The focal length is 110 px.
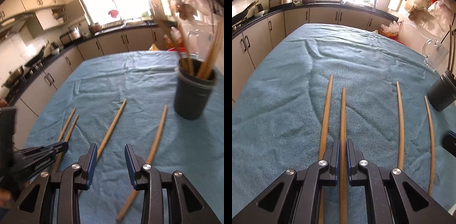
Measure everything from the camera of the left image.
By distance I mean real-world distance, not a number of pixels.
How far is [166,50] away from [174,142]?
55.77 inches

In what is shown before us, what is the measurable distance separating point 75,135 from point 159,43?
4.702 ft

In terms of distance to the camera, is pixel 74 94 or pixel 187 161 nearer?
pixel 187 161

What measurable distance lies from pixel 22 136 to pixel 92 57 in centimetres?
142.4

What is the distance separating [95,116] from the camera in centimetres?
25.4

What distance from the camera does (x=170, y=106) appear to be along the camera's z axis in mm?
211

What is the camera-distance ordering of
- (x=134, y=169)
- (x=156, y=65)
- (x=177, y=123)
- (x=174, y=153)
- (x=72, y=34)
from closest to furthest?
(x=134, y=169) → (x=174, y=153) → (x=177, y=123) → (x=156, y=65) → (x=72, y=34)

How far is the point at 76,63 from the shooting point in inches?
55.09

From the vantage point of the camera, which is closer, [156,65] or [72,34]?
[156,65]

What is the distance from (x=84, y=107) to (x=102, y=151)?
0.146m

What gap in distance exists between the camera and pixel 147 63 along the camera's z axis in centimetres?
35.8

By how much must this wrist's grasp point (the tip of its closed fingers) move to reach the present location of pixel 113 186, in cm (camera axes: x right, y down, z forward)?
(0.4, 7.4, 1.4)

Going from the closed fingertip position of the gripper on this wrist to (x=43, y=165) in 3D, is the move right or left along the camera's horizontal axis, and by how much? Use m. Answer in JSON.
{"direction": "left", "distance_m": 0.096}

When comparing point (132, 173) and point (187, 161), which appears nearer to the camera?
point (132, 173)

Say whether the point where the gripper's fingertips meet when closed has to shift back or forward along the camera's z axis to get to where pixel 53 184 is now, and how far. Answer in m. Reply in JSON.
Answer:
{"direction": "back", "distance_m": 0.071}

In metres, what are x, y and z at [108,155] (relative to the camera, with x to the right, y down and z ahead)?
(-0.005, 0.078, 0.181)

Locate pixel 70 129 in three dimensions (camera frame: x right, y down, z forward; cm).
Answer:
(-10.5, 4.2, 24.8)

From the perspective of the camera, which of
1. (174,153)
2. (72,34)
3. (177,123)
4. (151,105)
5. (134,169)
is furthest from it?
(72,34)

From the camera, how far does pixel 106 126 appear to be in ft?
0.740

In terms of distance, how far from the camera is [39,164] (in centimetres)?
10.8

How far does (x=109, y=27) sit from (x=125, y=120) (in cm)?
188.7

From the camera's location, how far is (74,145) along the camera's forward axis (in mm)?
216

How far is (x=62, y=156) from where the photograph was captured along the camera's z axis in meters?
0.205

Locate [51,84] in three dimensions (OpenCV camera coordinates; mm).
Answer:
(-672, -321, 1021)

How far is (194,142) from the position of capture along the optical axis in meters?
0.144

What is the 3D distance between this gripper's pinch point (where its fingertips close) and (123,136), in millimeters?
76

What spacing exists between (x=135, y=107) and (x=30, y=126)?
99.7 cm
